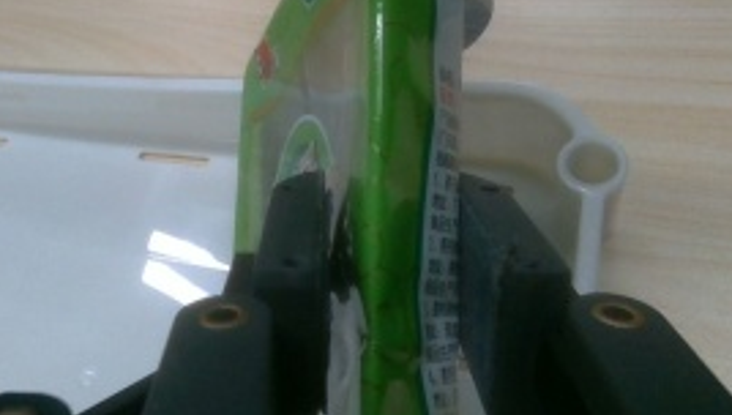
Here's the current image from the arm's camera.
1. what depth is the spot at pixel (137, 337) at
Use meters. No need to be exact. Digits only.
0.21
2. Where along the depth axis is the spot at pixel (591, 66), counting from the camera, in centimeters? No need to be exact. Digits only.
21
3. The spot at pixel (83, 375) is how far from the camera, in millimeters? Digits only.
208
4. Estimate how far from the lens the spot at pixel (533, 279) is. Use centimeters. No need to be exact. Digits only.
7
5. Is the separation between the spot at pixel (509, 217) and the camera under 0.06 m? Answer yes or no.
no
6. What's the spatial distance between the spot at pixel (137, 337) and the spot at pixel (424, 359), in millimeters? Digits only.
160
